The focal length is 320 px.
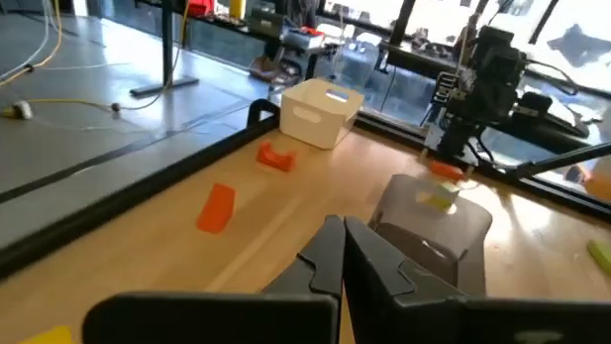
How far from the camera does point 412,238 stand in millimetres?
468

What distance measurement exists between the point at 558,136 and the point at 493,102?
0.57 metres

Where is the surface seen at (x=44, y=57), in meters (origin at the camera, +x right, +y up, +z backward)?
(-2.591, 1.129, -3.202)

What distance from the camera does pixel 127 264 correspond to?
1.082 ft

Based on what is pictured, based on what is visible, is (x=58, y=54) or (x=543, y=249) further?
(x=58, y=54)

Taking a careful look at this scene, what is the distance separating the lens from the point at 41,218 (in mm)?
1466

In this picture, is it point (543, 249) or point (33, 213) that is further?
point (33, 213)

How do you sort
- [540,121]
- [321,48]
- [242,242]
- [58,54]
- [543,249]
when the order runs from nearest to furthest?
[242,242]
[543,249]
[540,121]
[321,48]
[58,54]

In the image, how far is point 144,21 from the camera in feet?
15.04

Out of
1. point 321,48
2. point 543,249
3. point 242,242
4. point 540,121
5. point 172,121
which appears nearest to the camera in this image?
point 242,242

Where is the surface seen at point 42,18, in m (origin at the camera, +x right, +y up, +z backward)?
(-3.626, 2.113, -4.456)

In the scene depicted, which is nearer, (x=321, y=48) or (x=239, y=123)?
(x=321, y=48)

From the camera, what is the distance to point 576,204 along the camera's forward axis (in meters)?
0.69

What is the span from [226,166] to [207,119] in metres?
2.47

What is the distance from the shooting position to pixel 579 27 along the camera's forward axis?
7.649ft

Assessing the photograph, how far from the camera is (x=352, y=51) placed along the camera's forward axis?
3.14 m

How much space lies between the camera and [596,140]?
988 mm

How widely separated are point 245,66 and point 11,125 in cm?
275.9

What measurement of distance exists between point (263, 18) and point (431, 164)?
6.095ft

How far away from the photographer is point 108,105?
267.5cm

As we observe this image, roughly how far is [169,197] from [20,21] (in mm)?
5386

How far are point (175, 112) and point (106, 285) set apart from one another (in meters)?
2.79

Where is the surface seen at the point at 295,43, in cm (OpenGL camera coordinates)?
(-6.7, 87.0, -216.9)
